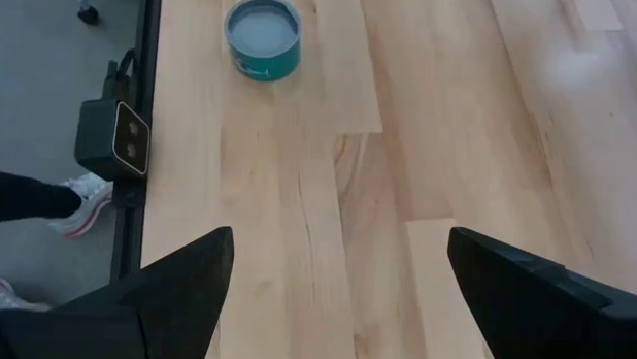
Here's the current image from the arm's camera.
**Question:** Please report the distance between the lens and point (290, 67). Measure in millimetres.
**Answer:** 294

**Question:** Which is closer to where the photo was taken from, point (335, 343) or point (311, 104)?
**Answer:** point (335, 343)

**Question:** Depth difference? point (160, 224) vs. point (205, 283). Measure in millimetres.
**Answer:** 168

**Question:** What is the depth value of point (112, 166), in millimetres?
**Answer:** 220

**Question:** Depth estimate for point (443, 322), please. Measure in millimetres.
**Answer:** 241

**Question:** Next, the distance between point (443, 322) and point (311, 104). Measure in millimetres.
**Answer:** 201

